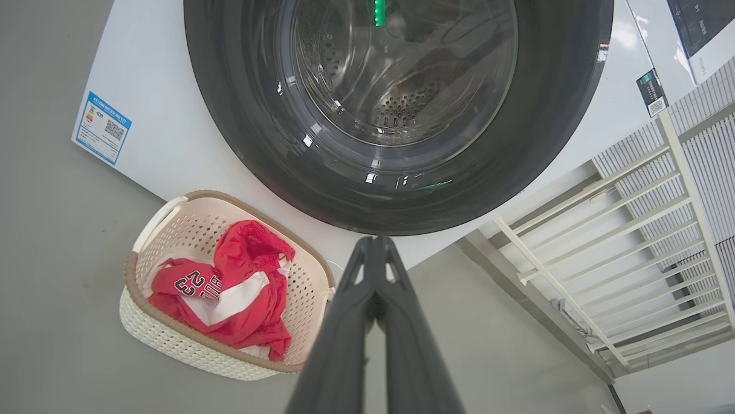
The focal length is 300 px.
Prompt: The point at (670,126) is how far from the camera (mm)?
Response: 1225 mm.

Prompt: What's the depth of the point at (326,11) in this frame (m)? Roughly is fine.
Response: 0.41 m.

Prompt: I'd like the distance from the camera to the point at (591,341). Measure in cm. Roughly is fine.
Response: 220 cm.

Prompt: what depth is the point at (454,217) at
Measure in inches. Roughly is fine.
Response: 19 in.

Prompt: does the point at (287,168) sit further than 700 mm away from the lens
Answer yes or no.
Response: No.

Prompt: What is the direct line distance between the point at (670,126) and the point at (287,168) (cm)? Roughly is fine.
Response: 169 cm.

